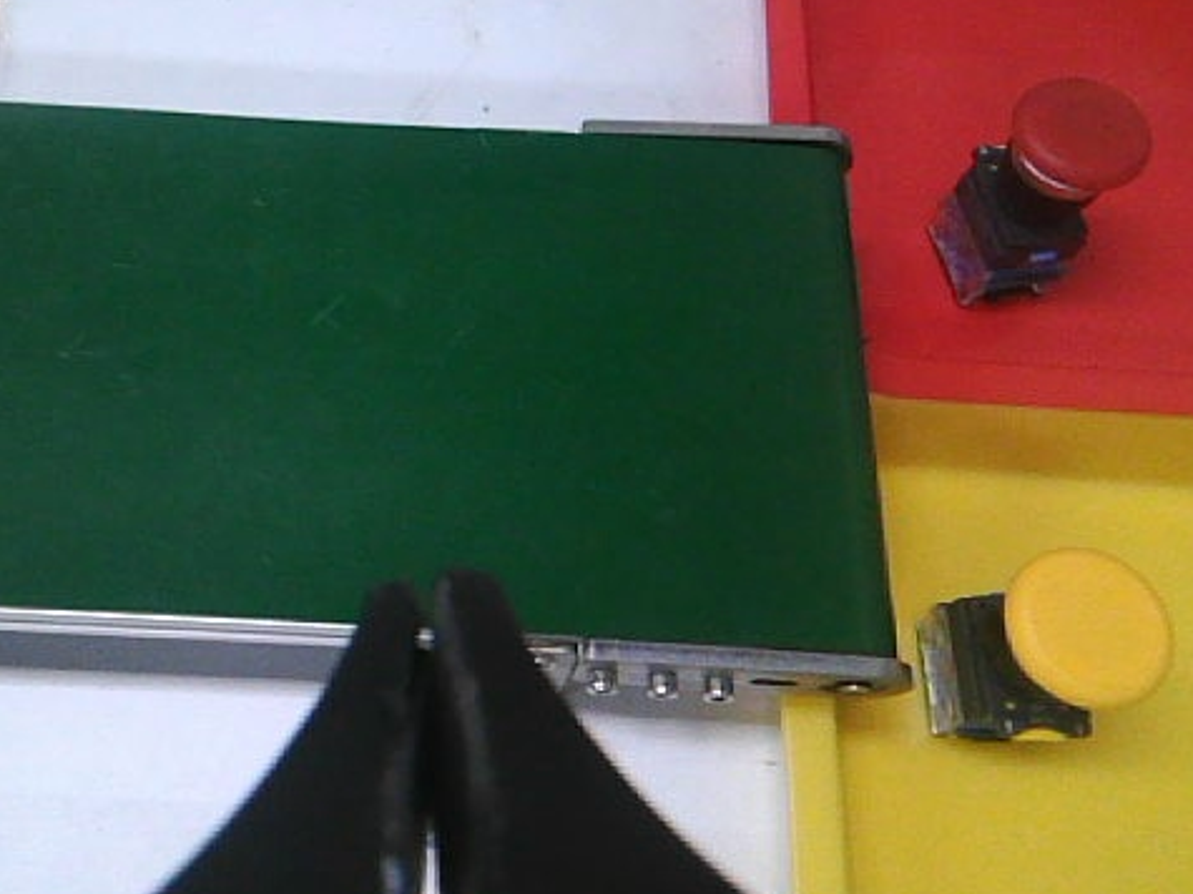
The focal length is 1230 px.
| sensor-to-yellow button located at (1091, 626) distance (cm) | 29.4 |
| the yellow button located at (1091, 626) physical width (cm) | 3.7 |
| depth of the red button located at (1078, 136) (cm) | 35.5 |
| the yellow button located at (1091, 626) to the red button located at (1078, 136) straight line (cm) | 14.2 |
